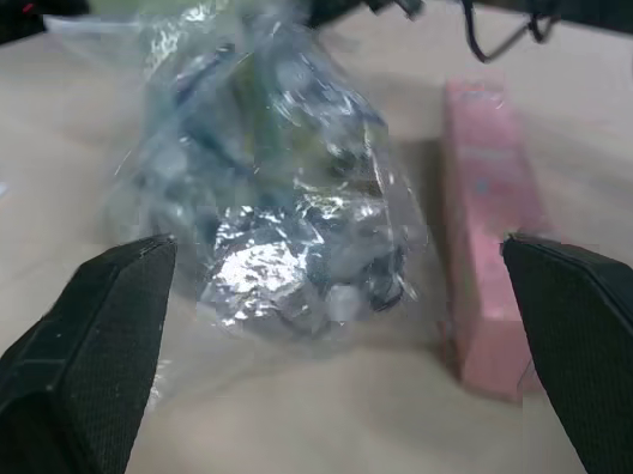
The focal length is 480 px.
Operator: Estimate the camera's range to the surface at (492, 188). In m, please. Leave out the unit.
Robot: 0.271
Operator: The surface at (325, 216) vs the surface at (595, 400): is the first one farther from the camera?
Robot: Yes.
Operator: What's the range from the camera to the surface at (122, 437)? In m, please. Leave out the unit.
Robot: 0.071
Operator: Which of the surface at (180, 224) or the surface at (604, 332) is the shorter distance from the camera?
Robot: surface at (604, 332)
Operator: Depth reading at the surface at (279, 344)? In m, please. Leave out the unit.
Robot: 0.244
